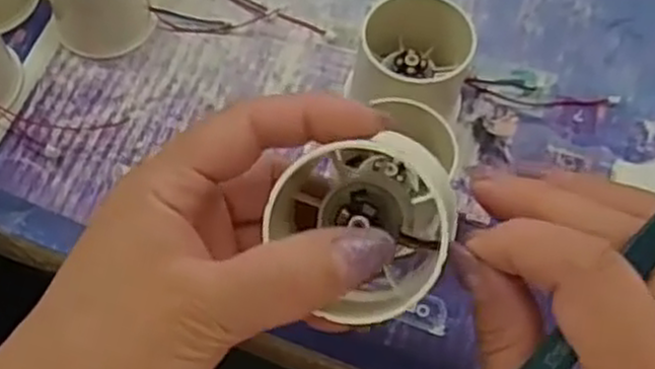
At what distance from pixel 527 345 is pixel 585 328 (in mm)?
26

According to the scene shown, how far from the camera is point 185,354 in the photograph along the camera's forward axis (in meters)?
0.21

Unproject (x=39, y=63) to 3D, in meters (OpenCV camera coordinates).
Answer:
(-0.152, -0.064, 0.393)

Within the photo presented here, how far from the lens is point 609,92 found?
40.8cm

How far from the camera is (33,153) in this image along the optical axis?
0.37 metres

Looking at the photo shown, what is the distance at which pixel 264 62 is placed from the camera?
405mm

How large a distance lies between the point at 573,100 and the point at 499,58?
4.2cm

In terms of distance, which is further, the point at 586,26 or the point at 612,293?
the point at 586,26

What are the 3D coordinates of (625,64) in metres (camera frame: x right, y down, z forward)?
(0.149, -0.061, 0.417)

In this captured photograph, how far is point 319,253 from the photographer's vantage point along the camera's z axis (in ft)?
0.69

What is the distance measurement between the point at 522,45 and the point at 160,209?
0.26m

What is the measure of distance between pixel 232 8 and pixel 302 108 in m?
0.20

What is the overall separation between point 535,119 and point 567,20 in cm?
6.4

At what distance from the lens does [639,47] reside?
42.3 cm

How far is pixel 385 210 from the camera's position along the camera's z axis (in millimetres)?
241

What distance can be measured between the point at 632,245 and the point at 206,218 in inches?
4.79

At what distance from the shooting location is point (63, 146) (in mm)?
371

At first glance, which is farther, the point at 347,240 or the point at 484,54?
the point at 484,54

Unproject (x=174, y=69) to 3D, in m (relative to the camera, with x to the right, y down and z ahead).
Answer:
(-0.080, -0.060, 0.397)

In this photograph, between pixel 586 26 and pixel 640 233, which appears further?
pixel 586 26

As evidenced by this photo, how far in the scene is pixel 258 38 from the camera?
411 millimetres
